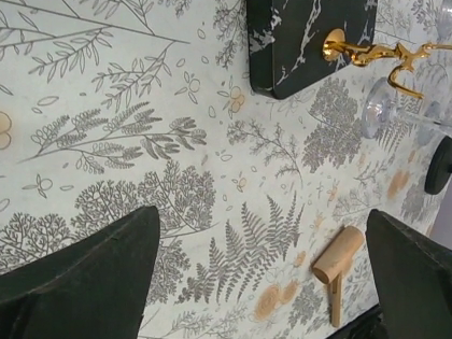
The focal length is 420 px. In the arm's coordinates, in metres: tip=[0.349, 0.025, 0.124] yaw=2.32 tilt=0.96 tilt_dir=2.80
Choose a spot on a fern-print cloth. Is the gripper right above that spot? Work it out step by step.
Fern-print cloth: at (93, 99)
Spot straight below the gripper: (94, 141)
Offset right in the image ≈ 0.003 m
Offset up in the image ≈ 0.021 m
Image right, in the arm's axes = (cos(yaw), sin(yaw)) = (cos(2.32), sin(2.32)) = (-0.681, 0.732)
Image up, in the arm's axes = (-sin(yaw), cos(yaw)) = (-0.732, -0.681)
Move = offset right × image right + offset up × image up = 0.003 × (-0.681, 0.732) + 0.021 × (-0.732, -0.681) = (-0.017, -0.012) m
Target = tip + move = (0.349, 0.025) + (-0.017, -0.012) = (0.332, 0.013) m
Length of the move = √((-0.017)² + (-0.012)²) = 0.021 m
Lined up (within 0.02 m)? 0.021 ≥ 0.02, so no
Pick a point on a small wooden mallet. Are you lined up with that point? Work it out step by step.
Small wooden mallet: at (334, 262)
Spot straight below the gripper: (94, 141)
Offset right in the image ≈ 0.235 m
Offset up in the image ≈ -0.226 m
Image right, in the arm's axes = (cos(yaw), sin(yaw)) = (cos(2.32), sin(2.32)) = (-0.681, 0.732)
Image up, in the arm's axes = (-sin(yaw), cos(yaw)) = (-0.732, -0.681)
Move = offset right × image right + offset up × image up = 0.235 × (-0.681, 0.732) + (-0.226) × (-0.732, -0.681) = (0.005, 0.326) m
Target = tip + move = (0.349, 0.025) + (0.005, 0.326) = (0.354, 0.351) m
Length of the move = √(0.005² + 0.326²) = 0.326 m
Lined up (within 0.02 m)? 0.326 ≥ 0.02, so no
